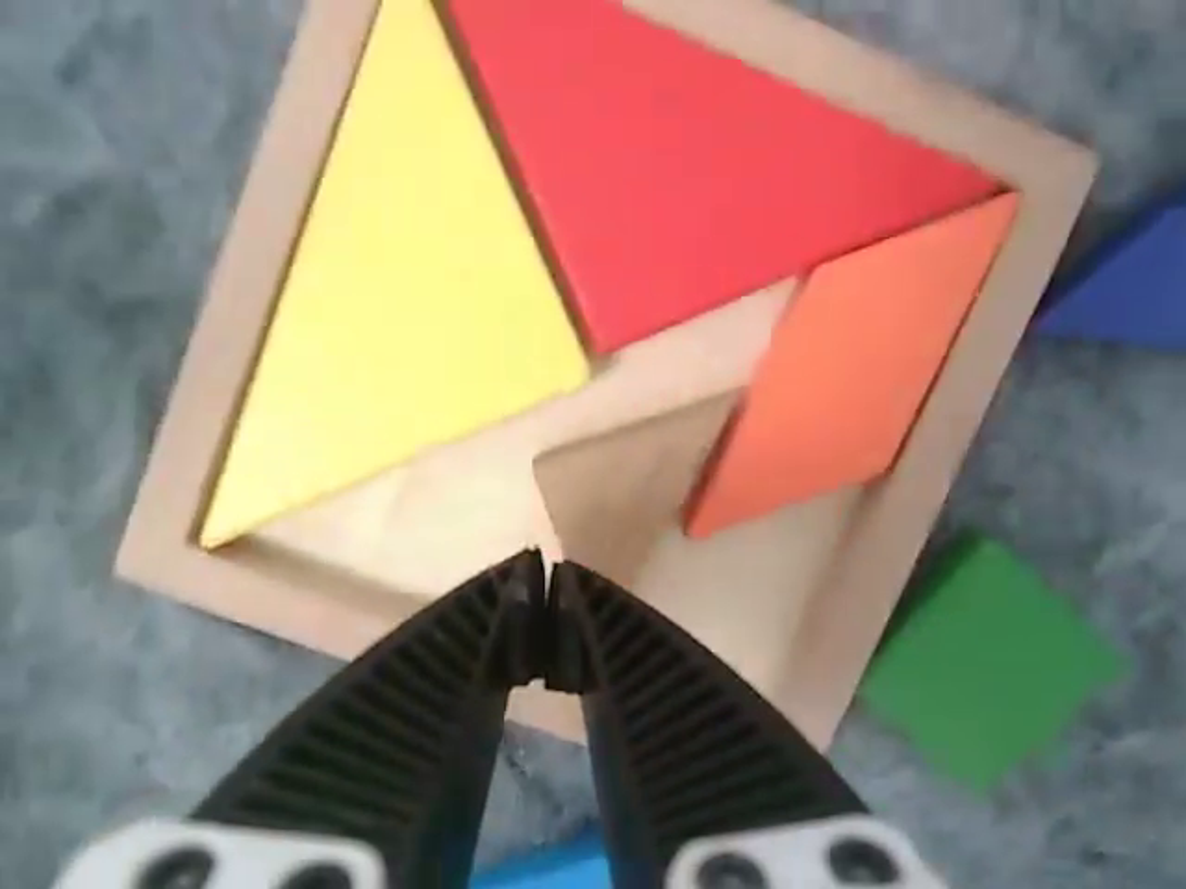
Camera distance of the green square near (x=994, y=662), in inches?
5.7 in
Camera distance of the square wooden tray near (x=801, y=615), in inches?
5.8 in
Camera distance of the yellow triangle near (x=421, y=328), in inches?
5.3 in
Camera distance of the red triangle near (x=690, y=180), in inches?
5.2 in
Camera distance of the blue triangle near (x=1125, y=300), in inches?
5.3 in
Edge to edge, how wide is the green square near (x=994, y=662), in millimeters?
35 mm
